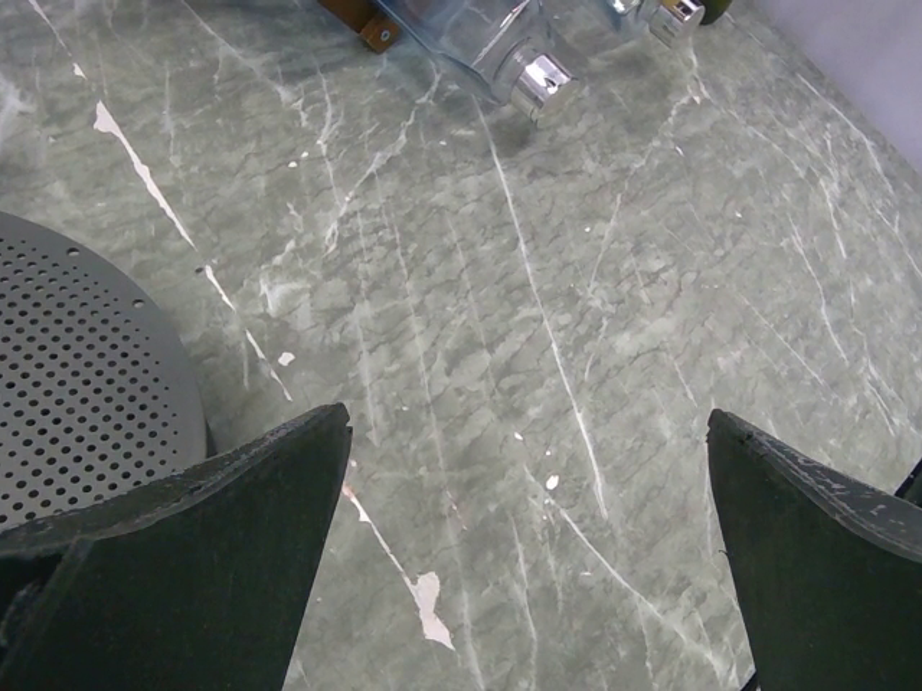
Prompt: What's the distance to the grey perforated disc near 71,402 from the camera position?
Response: 19.6 centimetres.

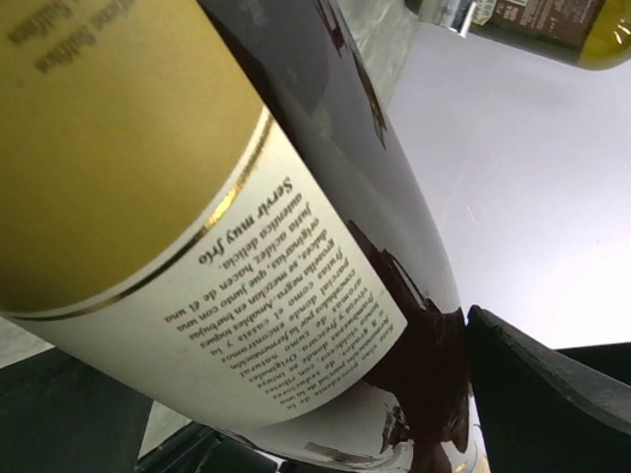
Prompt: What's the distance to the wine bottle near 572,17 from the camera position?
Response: 43.5 centimetres.

